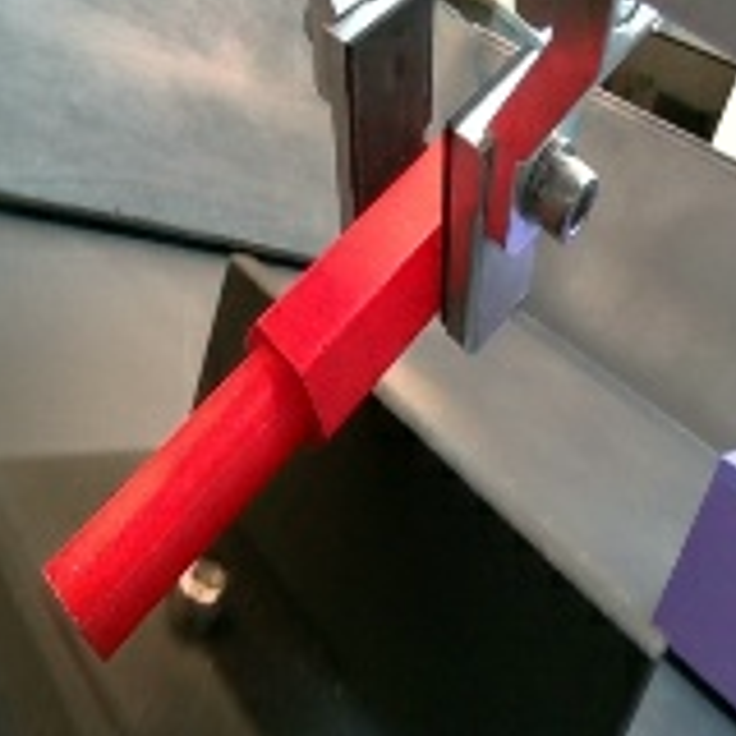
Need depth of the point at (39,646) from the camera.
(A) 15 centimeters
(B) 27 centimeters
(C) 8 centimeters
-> C
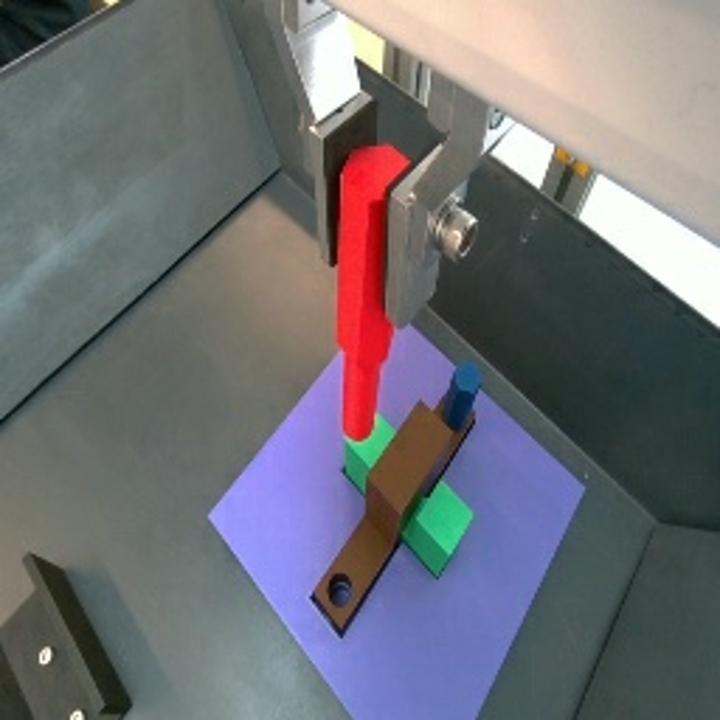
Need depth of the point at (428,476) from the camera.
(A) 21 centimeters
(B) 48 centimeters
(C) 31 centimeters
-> C
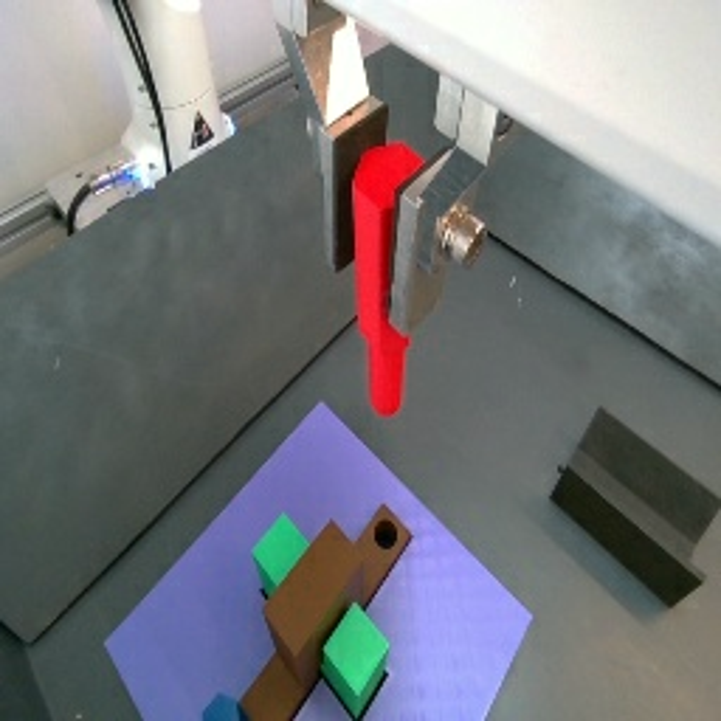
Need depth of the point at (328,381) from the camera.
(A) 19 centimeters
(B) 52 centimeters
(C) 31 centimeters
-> B
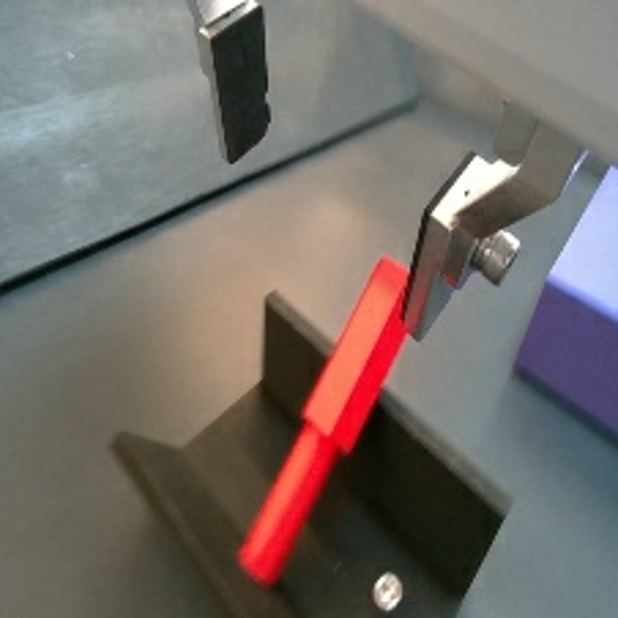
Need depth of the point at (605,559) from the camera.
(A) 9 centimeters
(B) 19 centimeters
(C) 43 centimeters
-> B
